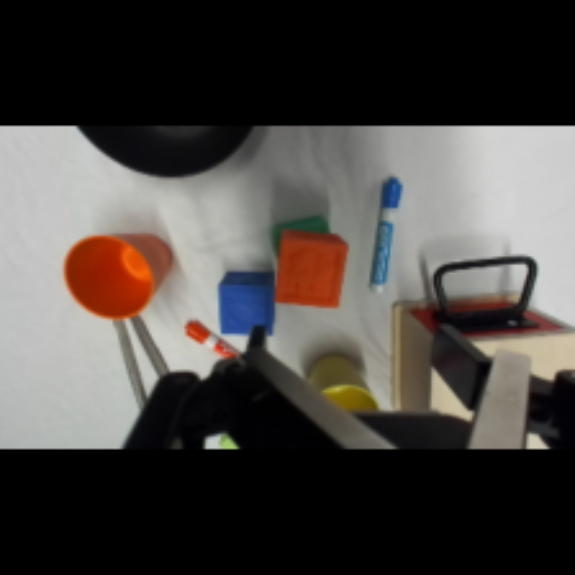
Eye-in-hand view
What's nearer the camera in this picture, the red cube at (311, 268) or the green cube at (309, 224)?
The red cube.

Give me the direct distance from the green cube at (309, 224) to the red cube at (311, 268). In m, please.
0.075m.

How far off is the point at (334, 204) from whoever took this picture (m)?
0.335m.

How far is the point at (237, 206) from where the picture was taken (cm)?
33.6cm.

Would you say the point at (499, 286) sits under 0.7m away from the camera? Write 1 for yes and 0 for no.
1

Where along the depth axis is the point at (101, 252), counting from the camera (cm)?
31.3cm.

